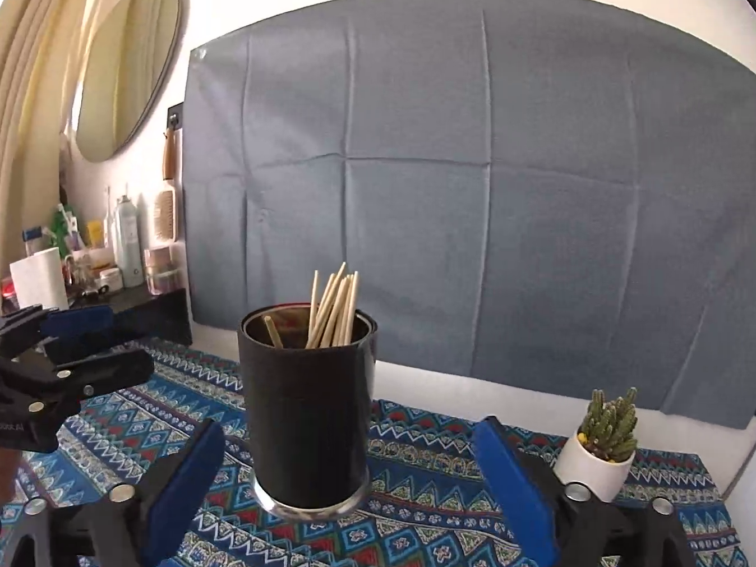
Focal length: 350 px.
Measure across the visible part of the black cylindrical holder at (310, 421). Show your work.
Real size ≈ 9.8 cm
Edges: (244, 405), (370, 414)
Size in the image = √((370 − 244)² + (414 − 405)²) = 126 px
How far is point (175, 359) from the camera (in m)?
0.539
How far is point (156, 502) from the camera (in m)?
0.066
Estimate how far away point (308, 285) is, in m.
0.558
